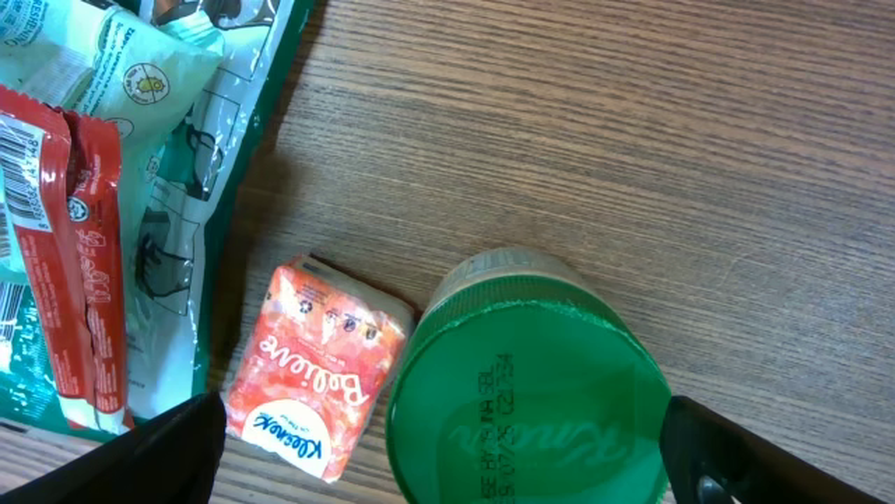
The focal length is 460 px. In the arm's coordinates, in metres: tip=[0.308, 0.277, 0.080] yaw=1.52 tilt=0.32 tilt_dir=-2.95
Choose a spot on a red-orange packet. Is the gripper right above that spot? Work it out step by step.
Red-orange packet: pixel (35, 140)
Spot straight below the gripper: (442, 413)
Error right in the image ≈ -0.110 m
Error up in the image ≈ 0.060 m
Image right, in the arm's axes = (cos(yaw), sin(yaw)) = (cos(1.52), sin(1.52)) = (0.051, 0.999)
Image up, in the arm's axes = (-sin(yaw), cos(yaw)) = (-0.999, 0.051)
Move = error right × image right + error up × image up = -0.110 × (0.051, 0.999) + 0.060 × (-0.999, 0.051) = (-0.066, -0.107) m
Goal = tip + move = (0.308, 0.277) + (-0.066, -0.107) = (0.242, 0.170) m
Length of the move = √((-0.066)² + (-0.107)²) = 0.126 m
Lined up (within 0.02 m)? 0.126 ≥ 0.02, so no
